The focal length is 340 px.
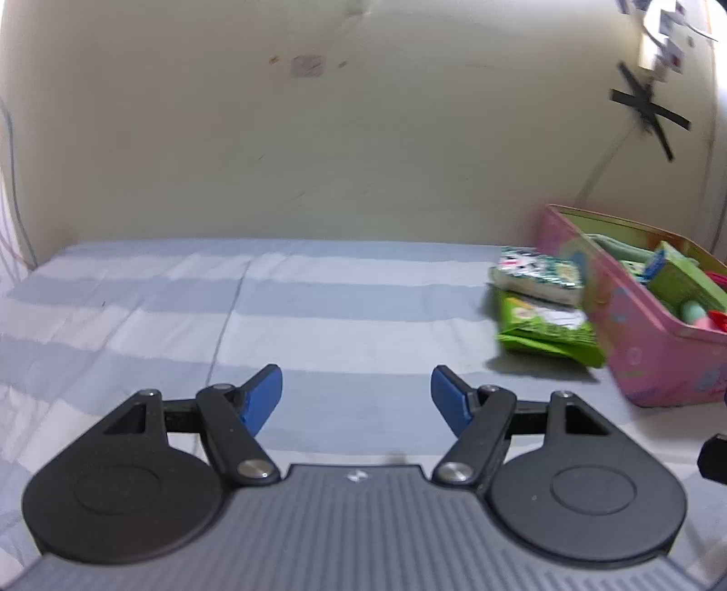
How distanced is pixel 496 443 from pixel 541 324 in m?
0.18

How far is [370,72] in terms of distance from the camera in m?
0.31

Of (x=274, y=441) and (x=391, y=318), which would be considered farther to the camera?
(x=391, y=318)

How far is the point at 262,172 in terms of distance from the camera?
0.37 m

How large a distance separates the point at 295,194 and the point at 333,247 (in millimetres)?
80

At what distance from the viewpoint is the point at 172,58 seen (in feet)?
0.92

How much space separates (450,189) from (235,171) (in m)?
0.26

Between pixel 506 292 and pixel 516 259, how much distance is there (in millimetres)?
32

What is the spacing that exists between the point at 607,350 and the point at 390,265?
0.749 feet

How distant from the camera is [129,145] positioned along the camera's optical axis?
1.084 ft

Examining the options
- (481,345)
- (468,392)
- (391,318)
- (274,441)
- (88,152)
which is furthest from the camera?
(88,152)

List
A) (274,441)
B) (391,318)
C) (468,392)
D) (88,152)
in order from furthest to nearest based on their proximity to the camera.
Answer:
(88,152) > (391,318) > (274,441) > (468,392)

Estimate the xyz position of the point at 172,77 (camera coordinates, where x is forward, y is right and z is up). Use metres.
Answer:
(0.295, -0.217, 0.256)

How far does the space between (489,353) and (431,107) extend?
10.88 inches

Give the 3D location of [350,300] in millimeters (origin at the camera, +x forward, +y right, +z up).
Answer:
(286, -5, -5)

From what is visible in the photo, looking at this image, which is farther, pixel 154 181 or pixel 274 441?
pixel 154 181

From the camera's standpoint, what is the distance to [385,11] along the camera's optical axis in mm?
273

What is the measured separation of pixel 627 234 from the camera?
37.7 cm

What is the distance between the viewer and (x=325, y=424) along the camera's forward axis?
176 millimetres

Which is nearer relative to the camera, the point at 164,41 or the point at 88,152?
the point at 164,41

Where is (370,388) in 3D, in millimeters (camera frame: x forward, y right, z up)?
(200, 8, -58)

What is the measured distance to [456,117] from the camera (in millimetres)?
341

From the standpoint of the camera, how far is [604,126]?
333 millimetres
